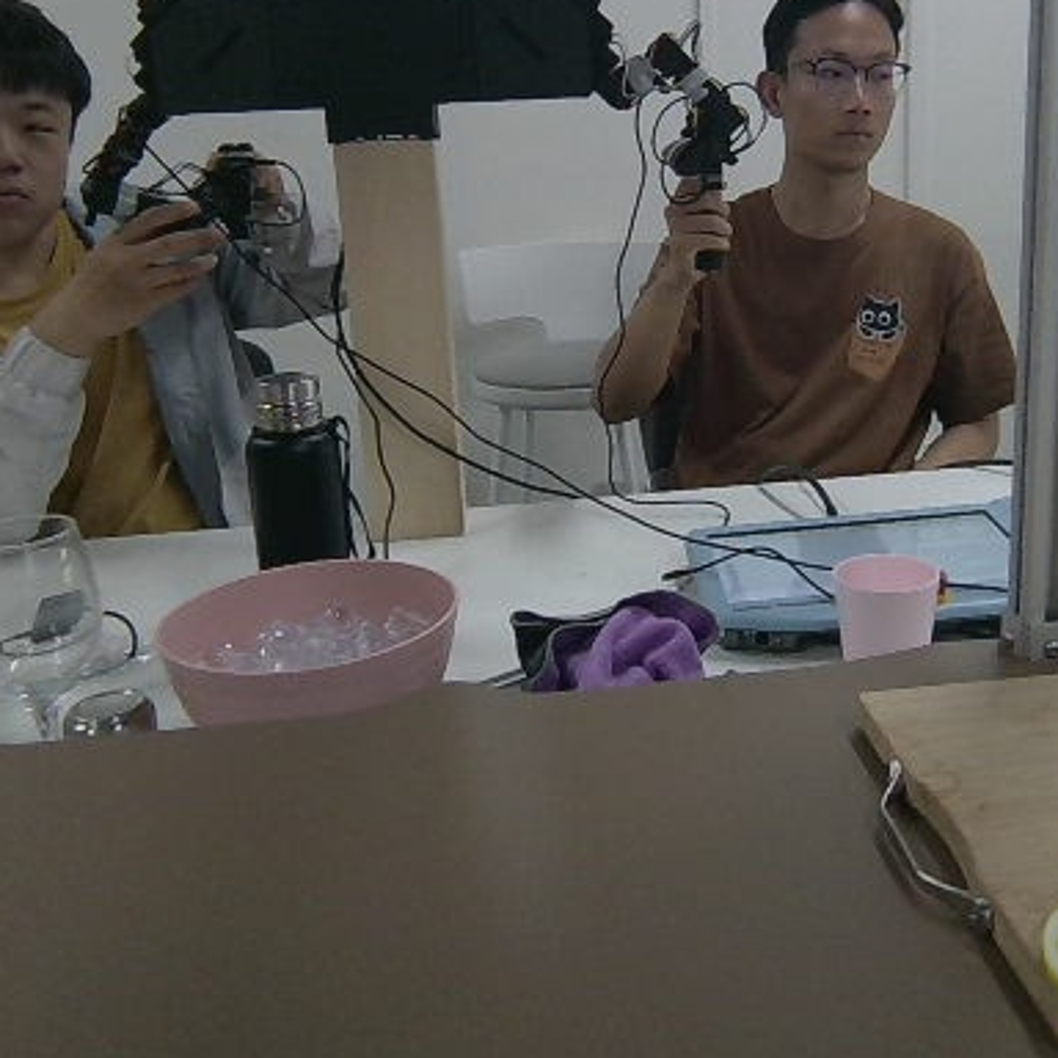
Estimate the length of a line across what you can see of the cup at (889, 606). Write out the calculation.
Real size ≈ 6.9 cm
Opposite edges: (838, 606), (938, 606)
Apparent size = 938 - 838 = 100 px
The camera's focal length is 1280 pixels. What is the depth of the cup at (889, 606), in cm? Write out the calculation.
Distance from the camera = focal length · real size / apparent size = 1280 · 6.9 / 100 = 88.3 cm
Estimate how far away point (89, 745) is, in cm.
66.9
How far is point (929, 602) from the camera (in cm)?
90.3
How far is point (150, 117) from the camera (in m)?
1.212
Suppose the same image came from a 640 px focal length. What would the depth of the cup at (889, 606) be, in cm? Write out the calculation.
Distance from the camera = focal length · real size / apparent size = 640 · 6.9 / 100 = 44.2 cm
